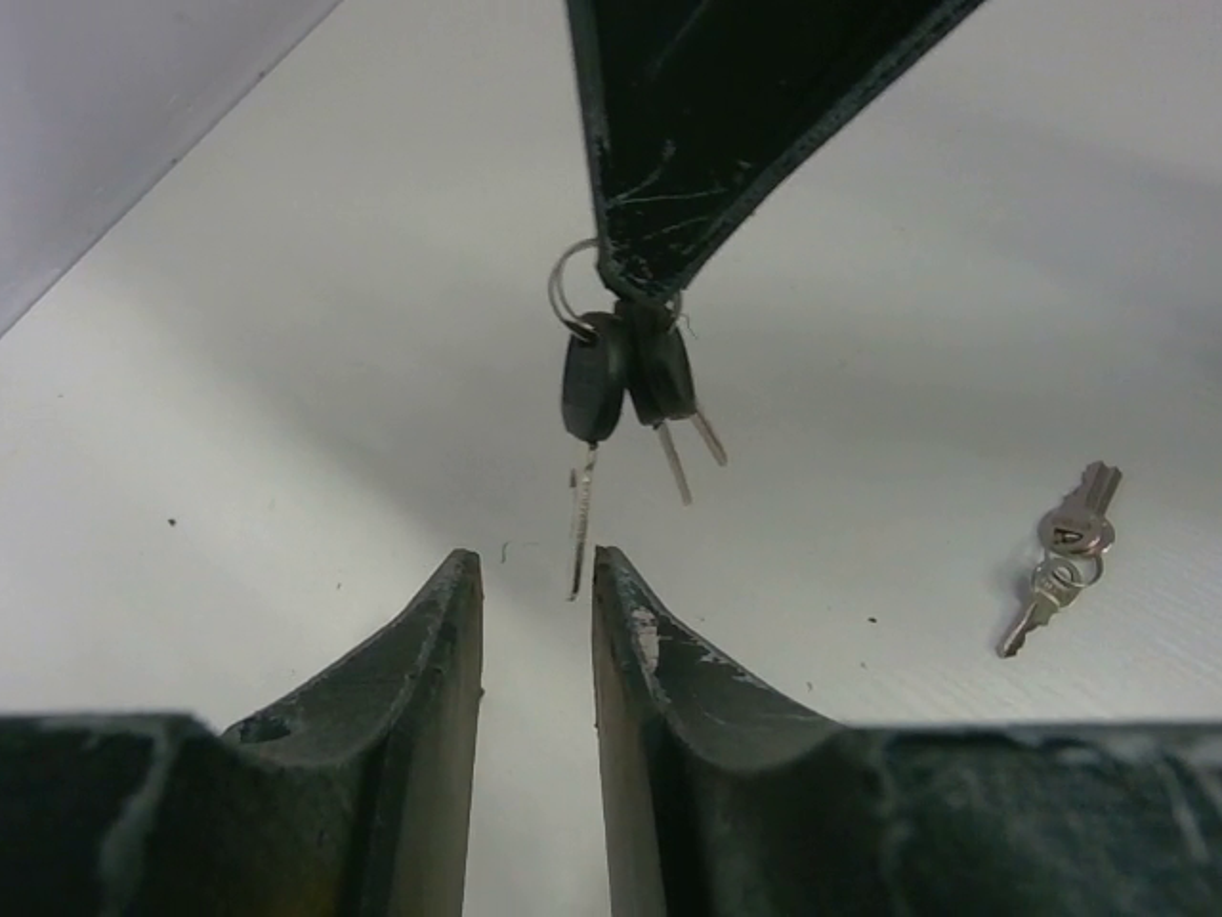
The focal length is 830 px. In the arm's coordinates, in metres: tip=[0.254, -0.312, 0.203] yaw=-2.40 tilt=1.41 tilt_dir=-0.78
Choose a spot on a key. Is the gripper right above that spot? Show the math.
Key: at (1077, 530)
Where the gripper would land: (695, 752)
Error right in the image ≈ 0.146 m
Error up in the image ≈ 0.067 m
Image right, in the arm's axes = (cos(yaw), sin(yaw)) = (cos(-2.40), sin(-2.40)) = (-0.737, -0.675)
Image up, in the arm's axes = (-sin(yaw), cos(yaw)) = (0.675, -0.737)
Move = error right * image right + error up * image up = 0.146 * (-0.737, -0.675) + 0.067 * (0.675, -0.737) = (-0.062, -0.148) m
New position = tip + move = (0.254, -0.312) + (-0.062, -0.148) = (0.192, -0.460) m
Length of the move = sqrt((-0.062)^2 + (-0.148)^2) = 0.160 m
Lined up (within 0.02 m)? 0.160 >= 0.02, so no
